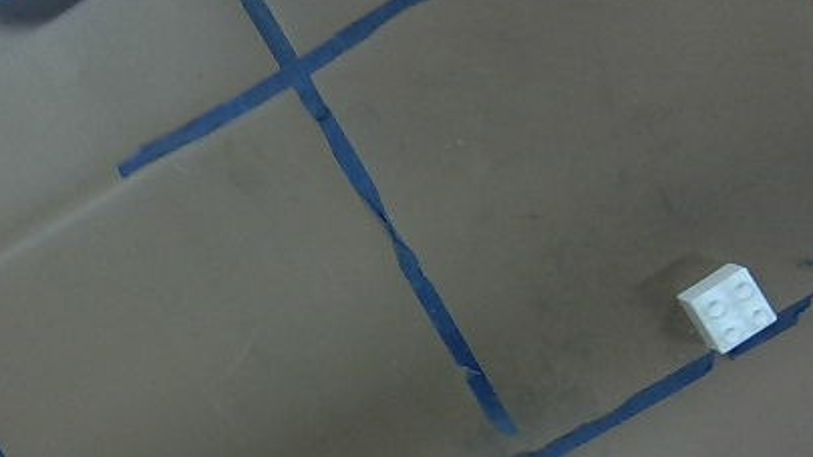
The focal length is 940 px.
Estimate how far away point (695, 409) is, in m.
0.49
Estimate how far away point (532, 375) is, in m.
0.49
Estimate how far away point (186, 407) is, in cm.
48.7
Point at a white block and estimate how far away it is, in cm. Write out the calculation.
Position in the image: (725, 305)
Endpoints: (707, 275), (747, 338)
Apparent span = sqrt((747 - 707)**2 + (338 - 275)**2) = 75 px
Real span ~ 3.6 cm
Depth = focal length * real span / apparent span = 940 * 3.6 / 75 = 45.1 cm
